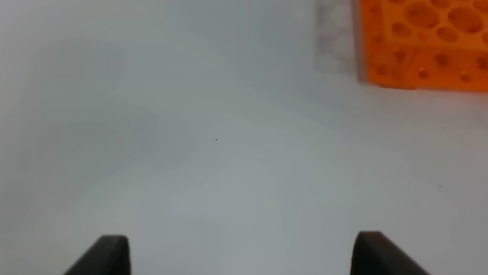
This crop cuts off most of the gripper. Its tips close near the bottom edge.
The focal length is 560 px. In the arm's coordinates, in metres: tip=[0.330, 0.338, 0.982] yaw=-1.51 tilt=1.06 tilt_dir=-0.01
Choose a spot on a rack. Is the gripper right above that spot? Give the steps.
Rack: pixel (439, 15)
Spot straight below the gripper: below the picture
Error right in the picture: about 0.189 m
Error up in the picture: about 0.293 m
Picture right, in the arm's axes = (cos(yaw), sin(yaw)) = (cos(-1.51), sin(-1.51)) = (0.061, -0.998)
Picture up, in the arm's axes = (-sin(yaw), cos(yaw)) = (0.998, 0.061)
Move = error right * picture right + error up * picture up = 0.189 * (0.061, -0.998) + 0.293 * (0.998, 0.061) = (0.304, -0.171) m
Goal = tip + move = (0.330, 0.338) + (0.304, -0.171) = (0.634, 0.167) m
Length of the move = sqrt(0.304^2 + (-0.171)^2) = 0.349 m
Lined up (within 0.02 m)? 0.349 >= 0.02, so no
